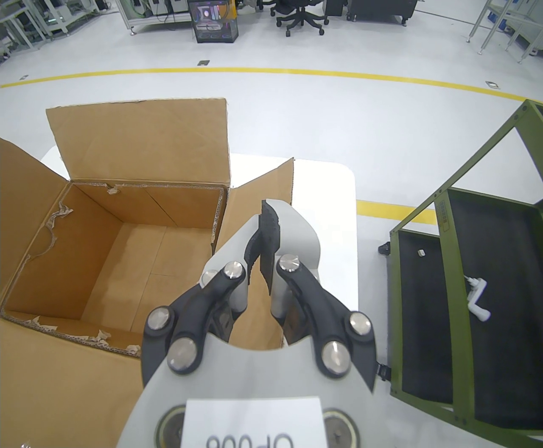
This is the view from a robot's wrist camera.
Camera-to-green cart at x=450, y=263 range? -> 55.2 cm
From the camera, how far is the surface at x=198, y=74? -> 197.3 cm
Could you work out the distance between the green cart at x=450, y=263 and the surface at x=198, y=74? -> 239.8 cm
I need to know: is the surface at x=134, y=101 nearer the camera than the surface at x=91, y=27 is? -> yes
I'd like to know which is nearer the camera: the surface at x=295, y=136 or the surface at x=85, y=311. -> the surface at x=85, y=311
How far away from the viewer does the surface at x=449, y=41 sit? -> 220.5 cm
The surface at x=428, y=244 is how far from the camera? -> 90.8 cm
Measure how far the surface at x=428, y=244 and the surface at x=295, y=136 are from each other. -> 104.8 cm
